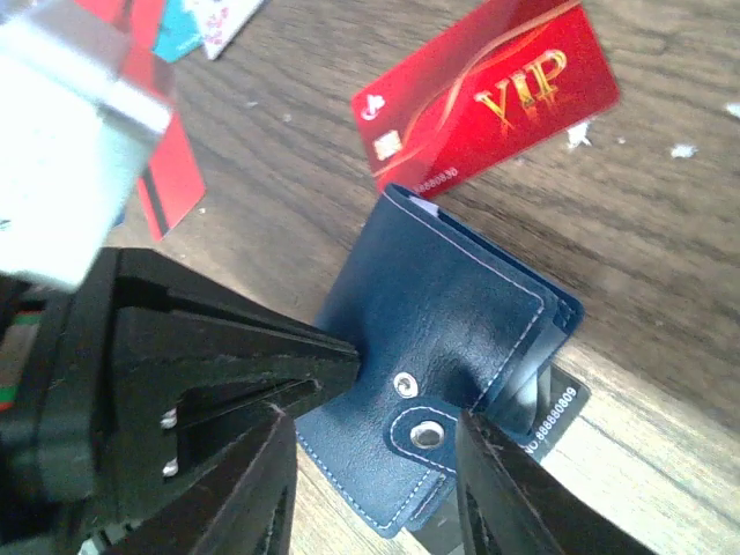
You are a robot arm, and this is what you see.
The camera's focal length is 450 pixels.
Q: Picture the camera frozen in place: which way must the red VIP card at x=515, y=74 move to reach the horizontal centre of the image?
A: left
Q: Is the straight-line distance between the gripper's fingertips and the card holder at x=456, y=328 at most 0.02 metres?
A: No
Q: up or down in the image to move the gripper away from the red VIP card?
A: down
